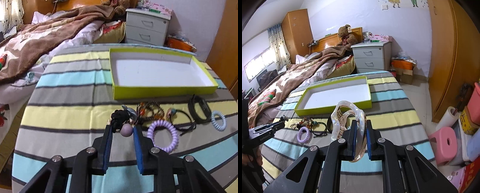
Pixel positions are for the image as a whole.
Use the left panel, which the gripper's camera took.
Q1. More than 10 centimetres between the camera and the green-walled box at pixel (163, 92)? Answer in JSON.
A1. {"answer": true}

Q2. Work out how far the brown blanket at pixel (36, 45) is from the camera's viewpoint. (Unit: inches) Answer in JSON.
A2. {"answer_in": 18.9}

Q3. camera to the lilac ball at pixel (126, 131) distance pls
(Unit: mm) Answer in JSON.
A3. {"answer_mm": 121}

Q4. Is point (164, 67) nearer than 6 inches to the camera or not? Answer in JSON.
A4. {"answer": false}

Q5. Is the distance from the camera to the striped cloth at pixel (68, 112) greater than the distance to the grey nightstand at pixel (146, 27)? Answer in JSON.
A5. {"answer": false}

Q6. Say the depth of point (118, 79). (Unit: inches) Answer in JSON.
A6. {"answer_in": 9.7}

